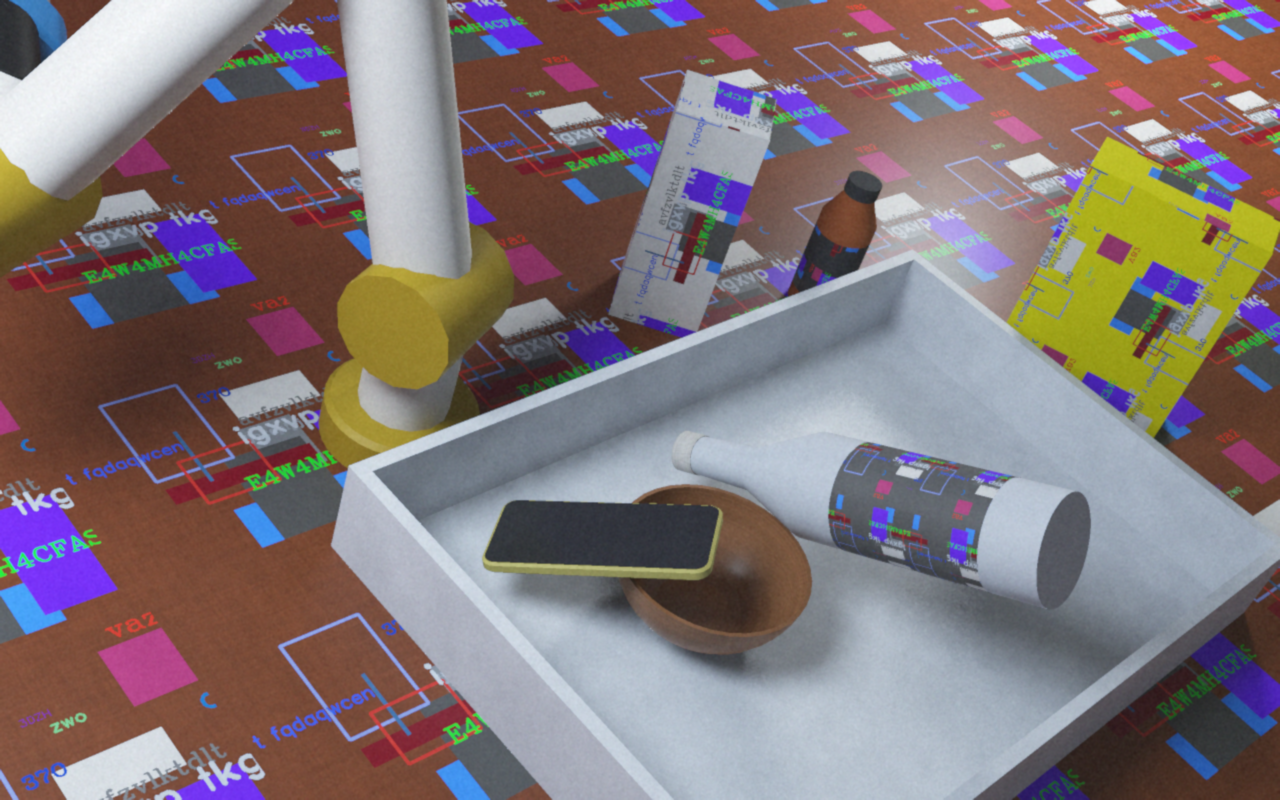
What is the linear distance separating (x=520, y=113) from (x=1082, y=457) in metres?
0.618

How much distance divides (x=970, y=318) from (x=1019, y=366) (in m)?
0.059

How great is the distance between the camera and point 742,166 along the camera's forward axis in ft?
4.081

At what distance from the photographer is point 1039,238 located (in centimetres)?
164.5

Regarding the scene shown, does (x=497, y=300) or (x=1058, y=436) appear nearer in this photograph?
(x=497, y=300)

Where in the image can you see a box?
(1142, 280)

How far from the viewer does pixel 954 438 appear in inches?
53.00

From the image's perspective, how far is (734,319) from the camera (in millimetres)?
1262

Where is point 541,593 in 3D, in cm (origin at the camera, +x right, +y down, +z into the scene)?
(-6.6, 13.0, 108.9)

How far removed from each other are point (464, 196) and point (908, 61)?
3.160ft

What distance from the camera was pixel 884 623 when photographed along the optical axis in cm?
115.8

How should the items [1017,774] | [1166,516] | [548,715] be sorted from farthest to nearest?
[1166,516] > [1017,774] > [548,715]

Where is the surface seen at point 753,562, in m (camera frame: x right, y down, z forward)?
(0.080, 0.114, 1.136)

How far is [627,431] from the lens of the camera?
48.75 inches

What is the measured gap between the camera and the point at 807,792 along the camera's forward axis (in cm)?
102.3

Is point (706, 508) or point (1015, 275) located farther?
point (1015, 275)

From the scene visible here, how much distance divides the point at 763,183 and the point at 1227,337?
0.486m

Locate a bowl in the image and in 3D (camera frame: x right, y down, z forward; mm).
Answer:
[737, 585], at (68, 130, 1134)

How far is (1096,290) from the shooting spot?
1.373 meters
